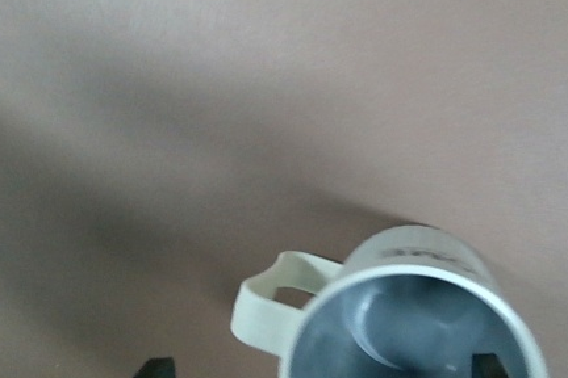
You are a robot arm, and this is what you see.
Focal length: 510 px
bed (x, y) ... Not in this picture
